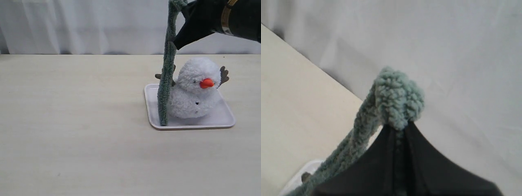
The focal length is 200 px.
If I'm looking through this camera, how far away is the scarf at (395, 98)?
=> The scarf at (395, 98) lies at roughly 113 millimeters from the camera.
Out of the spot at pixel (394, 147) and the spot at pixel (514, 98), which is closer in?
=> Comparing the spot at pixel (394, 147) and the spot at pixel (514, 98), the smaller distance from the camera belongs to the spot at pixel (394, 147).
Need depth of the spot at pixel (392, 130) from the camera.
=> Measured from the camera, the spot at pixel (392, 130) is 104 millimeters away.
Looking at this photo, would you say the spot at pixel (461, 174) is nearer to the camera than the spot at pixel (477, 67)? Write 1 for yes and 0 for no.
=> 1
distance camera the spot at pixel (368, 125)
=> By my estimate, the spot at pixel (368, 125) is 137 millimeters from the camera.
